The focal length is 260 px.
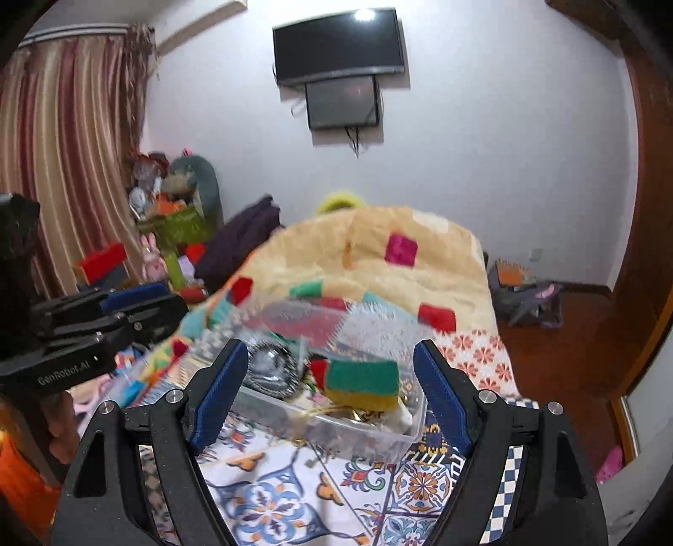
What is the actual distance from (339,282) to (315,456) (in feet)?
1.349

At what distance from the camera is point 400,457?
20.4cm

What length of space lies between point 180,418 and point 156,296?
5.71 inches

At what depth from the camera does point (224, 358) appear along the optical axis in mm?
96

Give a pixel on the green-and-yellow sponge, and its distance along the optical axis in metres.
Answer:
[364,384], 0.203 metres

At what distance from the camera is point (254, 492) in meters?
0.188

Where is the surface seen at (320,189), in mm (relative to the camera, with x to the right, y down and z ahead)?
(-52, -550, 1537)

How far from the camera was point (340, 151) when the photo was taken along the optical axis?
138.6cm

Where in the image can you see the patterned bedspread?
(269, 500)

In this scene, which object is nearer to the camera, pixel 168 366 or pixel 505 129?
pixel 168 366

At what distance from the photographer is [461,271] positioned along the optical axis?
0.655 m

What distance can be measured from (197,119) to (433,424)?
2123mm

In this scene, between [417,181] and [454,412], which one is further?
[417,181]

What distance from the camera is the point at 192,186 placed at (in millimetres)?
1552

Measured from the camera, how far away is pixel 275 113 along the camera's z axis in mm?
1354

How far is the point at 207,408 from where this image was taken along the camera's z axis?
71 mm

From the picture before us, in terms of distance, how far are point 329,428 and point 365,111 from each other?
1.409 meters

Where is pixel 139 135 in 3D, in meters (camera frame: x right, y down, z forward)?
(-1.614, -1.221, 1.529)

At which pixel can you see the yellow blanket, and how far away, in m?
(379, 261), 0.693 m

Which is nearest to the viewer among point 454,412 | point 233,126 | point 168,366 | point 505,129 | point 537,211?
point 454,412

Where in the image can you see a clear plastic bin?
(370, 433)
